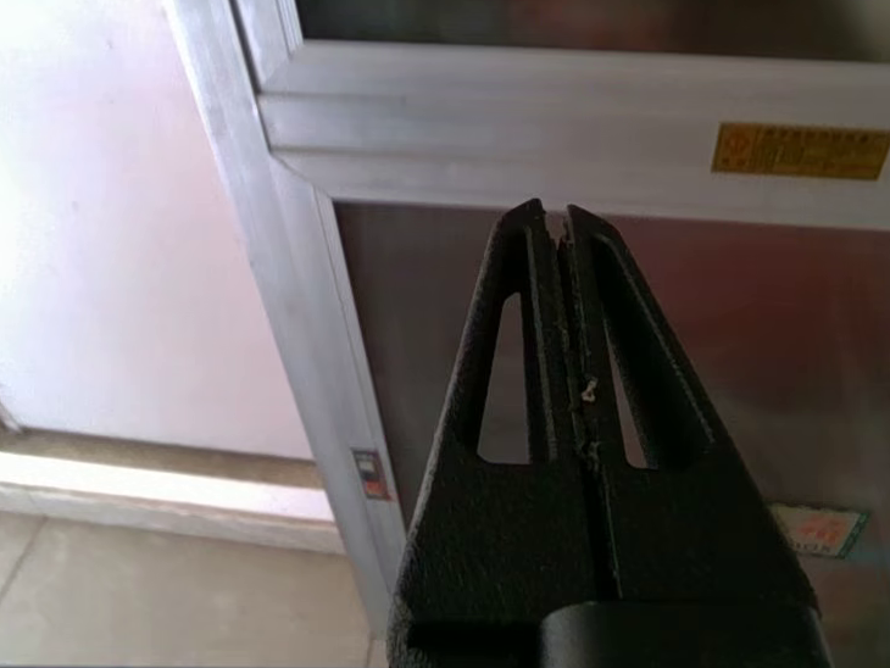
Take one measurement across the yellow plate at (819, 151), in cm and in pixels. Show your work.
Actual span ≈ 8.7 cm
Opposite edges: (715, 147), (886, 155)
Apparent span = √((886 − 715)² + (155 − 147)²) = 171 px
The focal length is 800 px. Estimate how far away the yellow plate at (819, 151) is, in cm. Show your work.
Depth = focal length × actual span ÷ apparent span = 800 × 8.7 ÷ 171 = 40.7 cm
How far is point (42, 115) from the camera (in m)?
0.787
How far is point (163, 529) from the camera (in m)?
1.294
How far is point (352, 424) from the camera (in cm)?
68.4
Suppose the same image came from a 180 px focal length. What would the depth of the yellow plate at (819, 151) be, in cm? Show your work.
Depth = focal length × actual span ÷ apparent span = 180 × 8.7 ÷ 171 = 9.2 cm
